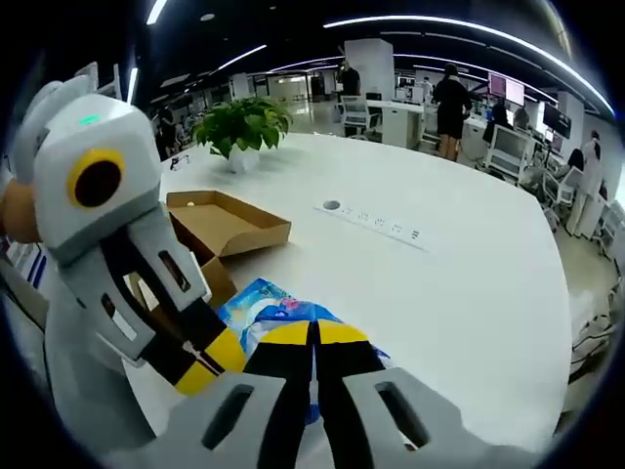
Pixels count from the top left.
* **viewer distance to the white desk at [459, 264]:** 32 cm
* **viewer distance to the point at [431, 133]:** 228 cm
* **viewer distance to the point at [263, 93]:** 511 cm
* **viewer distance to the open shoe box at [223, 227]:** 39 cm
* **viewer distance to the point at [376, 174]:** 62 cm
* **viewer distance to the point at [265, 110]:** 62 cm
